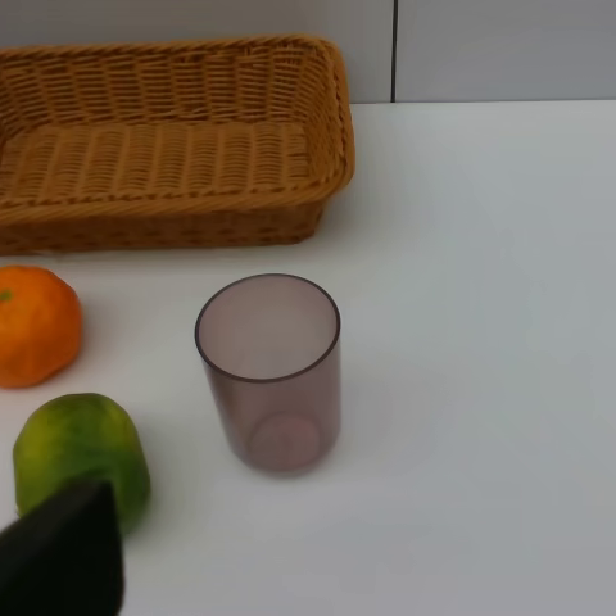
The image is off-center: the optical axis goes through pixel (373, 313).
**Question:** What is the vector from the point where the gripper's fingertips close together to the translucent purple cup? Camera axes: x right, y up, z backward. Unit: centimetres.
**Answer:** (-6.0, 2.2, -28.8)

